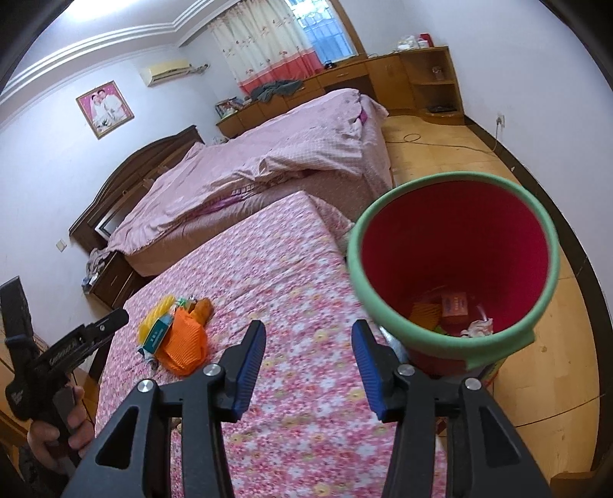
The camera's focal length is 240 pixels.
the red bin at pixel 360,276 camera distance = 8.8 in.
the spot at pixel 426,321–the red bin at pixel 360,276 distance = 9.1 in.
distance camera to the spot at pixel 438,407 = 2.4 in.
